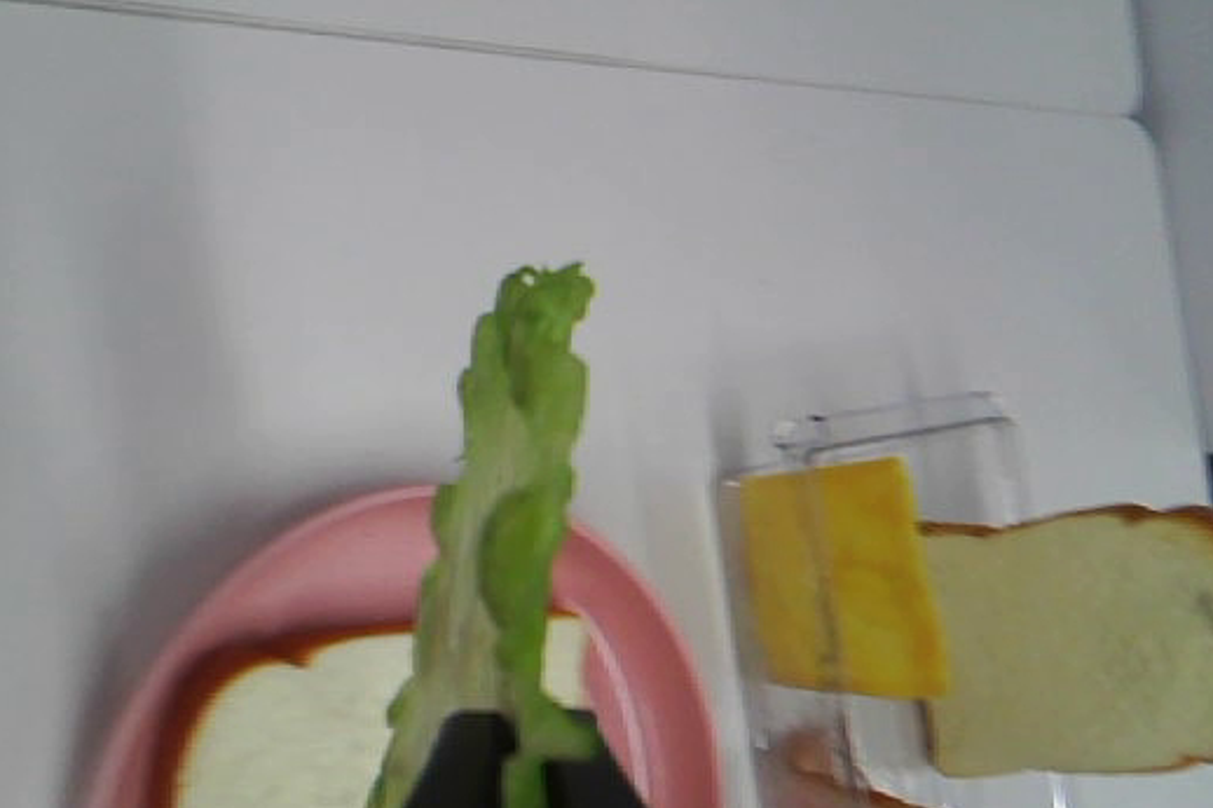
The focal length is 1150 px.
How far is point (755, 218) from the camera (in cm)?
47.5
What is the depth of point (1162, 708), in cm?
42.9
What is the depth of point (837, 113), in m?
0.514
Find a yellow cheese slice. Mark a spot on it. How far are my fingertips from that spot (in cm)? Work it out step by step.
Where the fingertips would meet: pixel (510, 793), depth: about 12.1 cm
Yellow cheese slice: pixel (839, 586), depth: about 39.7 cm
Ahead = object depth - fingertip depth = 39.7 - 12.1 = 27.6 cm
Right of the fingertips: about 11.2 cm
Down from the fingertips: about 0.1 cm
Straight-line distance = sqrt(ahead^2 + right^2 + down^2) = sqrt(27.6^2 + 11.2^2 + 0.1^2) = 29.8 cm
